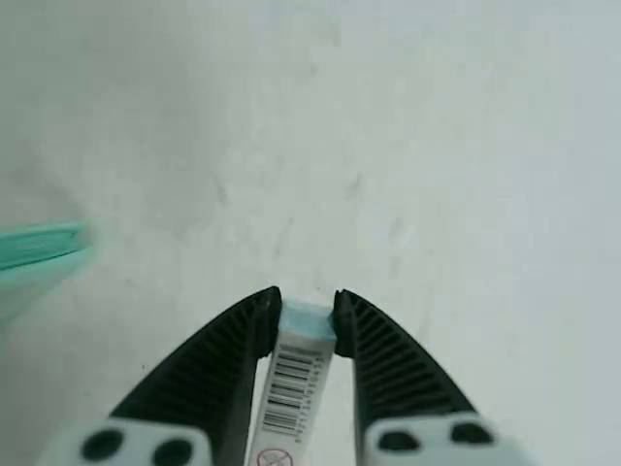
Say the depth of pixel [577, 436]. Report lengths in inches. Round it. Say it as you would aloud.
Twelve inches
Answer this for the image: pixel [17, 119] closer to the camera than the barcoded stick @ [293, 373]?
No
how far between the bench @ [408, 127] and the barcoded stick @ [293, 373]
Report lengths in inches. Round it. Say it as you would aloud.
Six inches
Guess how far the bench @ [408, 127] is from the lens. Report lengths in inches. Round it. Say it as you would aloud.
Ten inches
